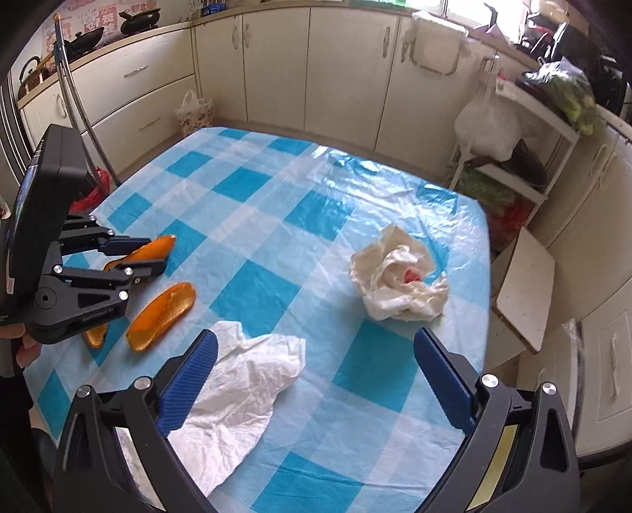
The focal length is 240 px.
The point at <300, 219> is at a depth of 9.5 in.
Relative to the camera, the flat tissue seen at <241, 379> sits at a depth of 5.5 in.
Comparing how far the point at <463, 146> and the point at <185, 185> are from the camera, the nearer is the point at <185, 185>.
The range from the camera to the point at <249, 307> is 7.2 in.
The point at <155, 352> lies at a distance from the flat tissue seen at <241, 379> of about 3.2 in.
